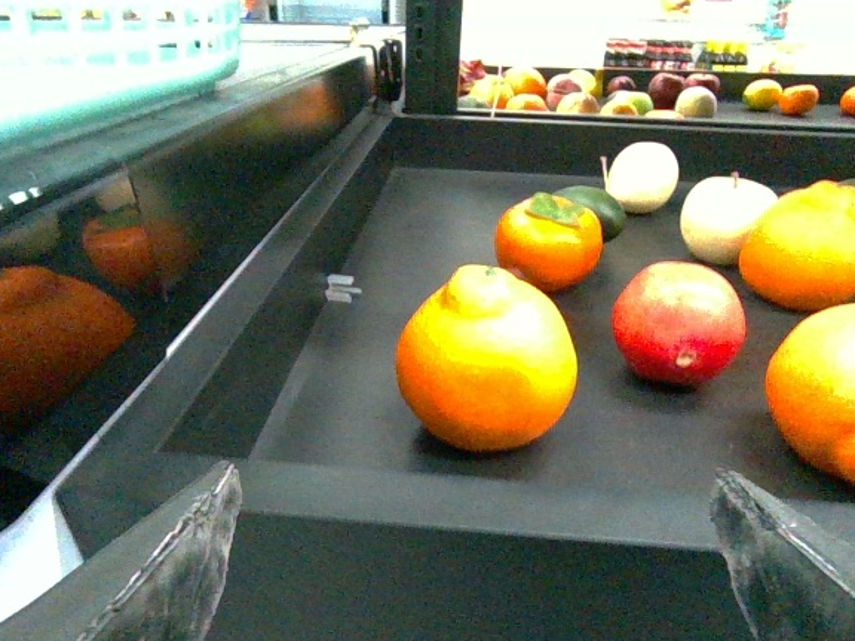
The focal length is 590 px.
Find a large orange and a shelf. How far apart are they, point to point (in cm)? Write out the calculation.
Large orange: at (487, 358), depth ~ 27.0 cm
Shelf: at (380, 284), depth ~ 51.5 cm
Difference in the image plane ~ 9.3 cm
Depth difference = 51.5 - 27.0 = 24.5 cm
Distance = sqrt(difference in the image plane**2 + depth difference**2) = sqrt(9.3**2 + 24.5**2) = 26.2 cm
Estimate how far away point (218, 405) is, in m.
0.266
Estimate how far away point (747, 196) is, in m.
0.507
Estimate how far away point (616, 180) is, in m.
0.655
